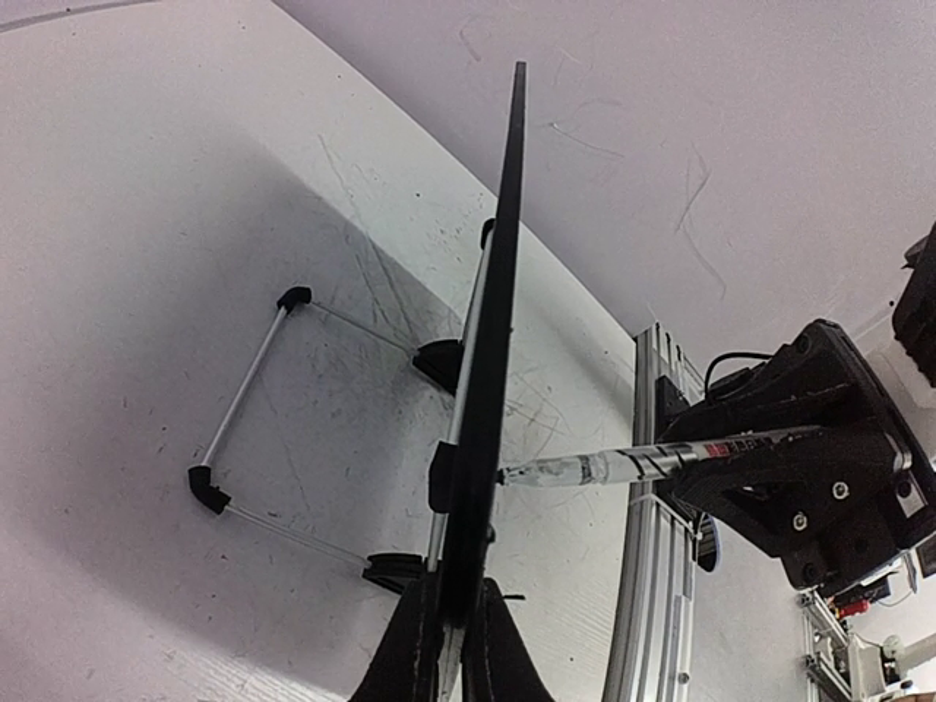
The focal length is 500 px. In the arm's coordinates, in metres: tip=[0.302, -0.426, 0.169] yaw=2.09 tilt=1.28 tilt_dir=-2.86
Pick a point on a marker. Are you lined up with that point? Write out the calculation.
Marker: pixel (635, 464)
Going straight down, the gripper lands at: (237, 641)
Error right in the picture ≈ 0.050 m
Error up in the picture ≈ 0.039 m
Picture right, in the arm's axes = (cos(yaw), sin(yaw)) = (cos(2.09), sin(2.09)) = (-0.496, 0.868)
Picture up, in the arm's axes = (-sin(yaw), cos(yaw)) = (-0.868, -0.496)
Move = error right × picture right + error up × picture up = 0.050 × (-0.496, 0.868) + 0.039 × (-0.868, -0.496) = (-0.059, 0.024) m
Goal = tip + move = (0.302, -0.426) + (-0.059, 0.024) = (0.243, -0.402) m
Distance to move = √((-0.059)² + 0.024²) = 0.064 m
Lined up (within 0.02 m)? 0.064 ≥ 0.02, so no
